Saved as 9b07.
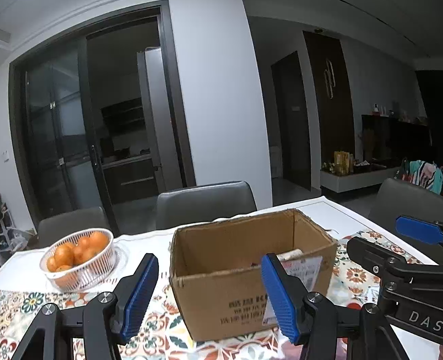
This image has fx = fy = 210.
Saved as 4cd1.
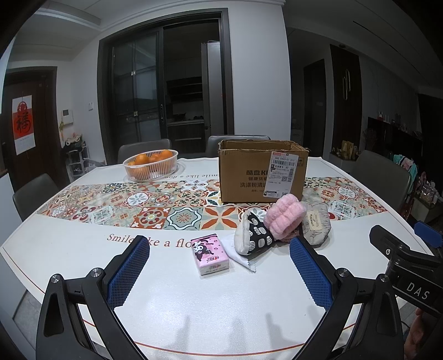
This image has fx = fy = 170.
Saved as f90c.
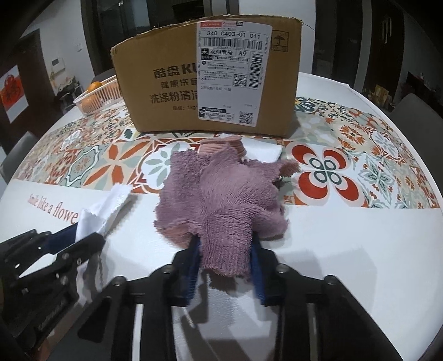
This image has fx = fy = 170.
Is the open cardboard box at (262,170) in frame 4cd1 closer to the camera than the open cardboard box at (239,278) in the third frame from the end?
nope
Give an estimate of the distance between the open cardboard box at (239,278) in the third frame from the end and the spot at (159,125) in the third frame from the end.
about 153 centimetres
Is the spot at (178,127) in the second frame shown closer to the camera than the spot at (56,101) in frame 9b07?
nope
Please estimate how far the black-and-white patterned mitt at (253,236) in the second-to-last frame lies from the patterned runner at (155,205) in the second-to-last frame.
about 32 centimetres
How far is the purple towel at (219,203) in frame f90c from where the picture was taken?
about 11 centimetres
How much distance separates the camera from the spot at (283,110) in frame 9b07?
about 334 centimetres
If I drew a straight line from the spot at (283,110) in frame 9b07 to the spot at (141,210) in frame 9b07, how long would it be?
about 283 centimetres
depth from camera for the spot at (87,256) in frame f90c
about 10 centimetres
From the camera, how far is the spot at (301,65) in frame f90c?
about 100 centimetres
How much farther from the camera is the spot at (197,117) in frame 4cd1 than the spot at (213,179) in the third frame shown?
341 centimetres
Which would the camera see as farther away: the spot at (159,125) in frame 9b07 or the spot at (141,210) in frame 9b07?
the spot at (141,210) in frame 9b07
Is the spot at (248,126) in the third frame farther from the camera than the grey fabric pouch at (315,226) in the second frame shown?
nope
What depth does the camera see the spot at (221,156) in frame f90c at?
about 13 centimetres
